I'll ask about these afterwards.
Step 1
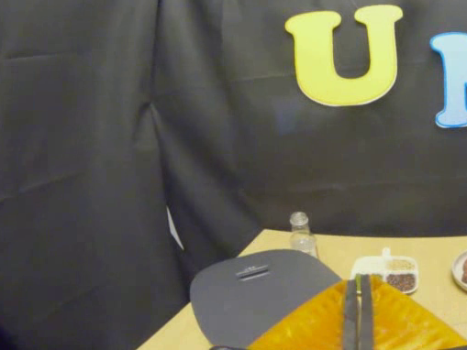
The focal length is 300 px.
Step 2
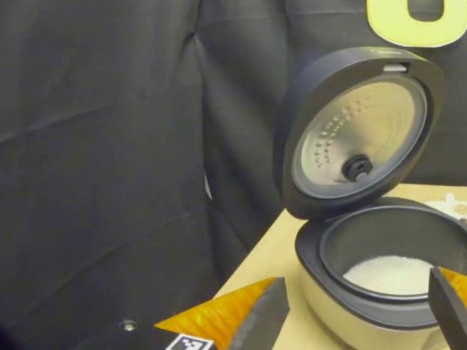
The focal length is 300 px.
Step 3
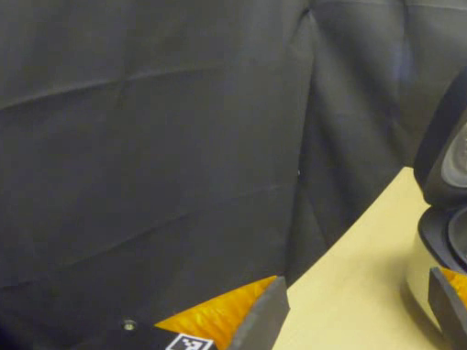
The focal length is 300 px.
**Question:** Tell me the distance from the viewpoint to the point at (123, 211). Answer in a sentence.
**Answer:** Along the camera's viewing axis, the point at (123, 211) is 701 millimeters out.

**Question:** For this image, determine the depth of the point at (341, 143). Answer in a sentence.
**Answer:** Measured from the camera, the point at (341, 143) is 929 millimeters away.

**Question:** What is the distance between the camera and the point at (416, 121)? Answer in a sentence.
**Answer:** Relative to the camera, the point at (416, 121) sits at a depth of 744 millimeters.

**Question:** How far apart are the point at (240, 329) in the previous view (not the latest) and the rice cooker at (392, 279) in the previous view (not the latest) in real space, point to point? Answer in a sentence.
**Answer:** The estimated distance from the rice cooker at (392, 279) in the previous view (not the latest) to the point at (240, 329) in the previous view (not the latest) is 381 millimeters.

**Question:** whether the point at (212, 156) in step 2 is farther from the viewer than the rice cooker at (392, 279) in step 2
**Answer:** Yes.

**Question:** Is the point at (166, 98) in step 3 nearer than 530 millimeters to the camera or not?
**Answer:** No.

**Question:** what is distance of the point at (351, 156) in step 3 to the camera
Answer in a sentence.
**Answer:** The distance between the lens and the point at (351, 156) in step 3 is 926 millimeters.

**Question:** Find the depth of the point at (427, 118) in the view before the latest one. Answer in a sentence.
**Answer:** The scene depth at the point at (427, 118) in the view before the latest one is 338 millimeters.

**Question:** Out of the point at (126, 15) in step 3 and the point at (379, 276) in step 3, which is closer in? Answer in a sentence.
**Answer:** Between the point at (126, 15) in step 3 and the point at (379, 276) in step 3, the one more in the foreground is the point at (379, 276) in step 3.

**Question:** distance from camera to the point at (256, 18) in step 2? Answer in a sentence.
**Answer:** Relative to the camera, the point at (256, 18) in step 2 sits at a depth of 808 millimeters.

